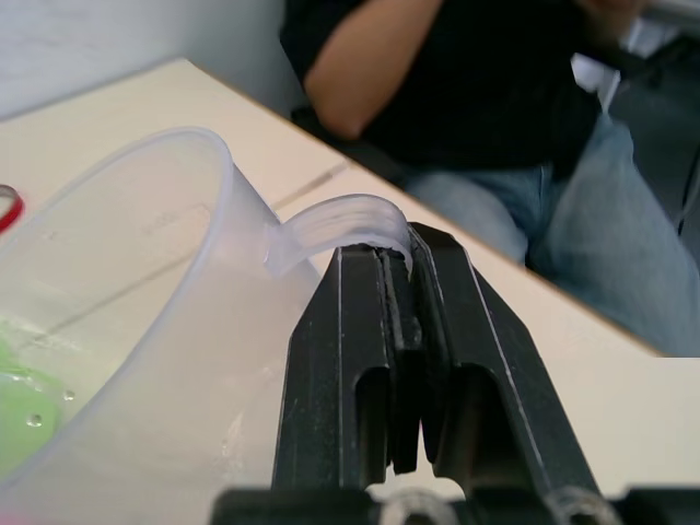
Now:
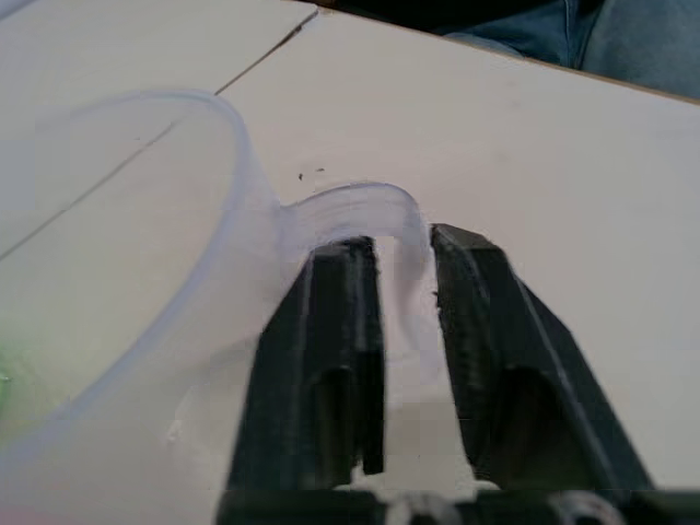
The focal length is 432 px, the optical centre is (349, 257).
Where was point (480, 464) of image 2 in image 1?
on the gripper
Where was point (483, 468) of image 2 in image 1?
on the gripper
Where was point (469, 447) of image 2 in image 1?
on the gripper
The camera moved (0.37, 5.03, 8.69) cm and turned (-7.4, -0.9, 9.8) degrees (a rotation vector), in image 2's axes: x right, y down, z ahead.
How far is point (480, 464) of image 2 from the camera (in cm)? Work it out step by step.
Match in image 1: it moves with the camera, so can't triangulate
Depth by eye ≈ 6.8 cm
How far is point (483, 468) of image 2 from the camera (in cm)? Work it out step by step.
Match in image 1: it moves with the camera, so can't triangulate
Depth by eye ≈ 6.8 cm
